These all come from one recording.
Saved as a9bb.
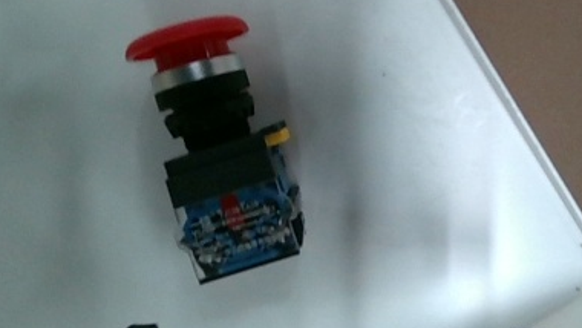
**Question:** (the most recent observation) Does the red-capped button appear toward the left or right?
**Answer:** left

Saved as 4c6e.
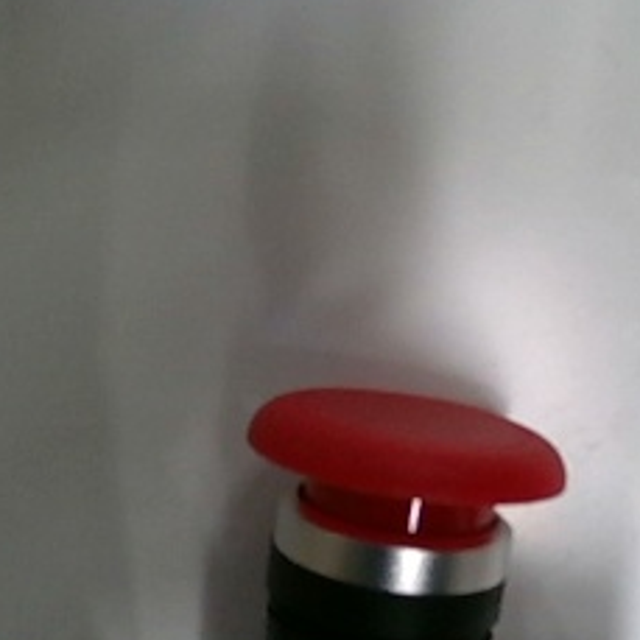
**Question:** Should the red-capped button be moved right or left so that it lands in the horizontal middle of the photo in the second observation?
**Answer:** left

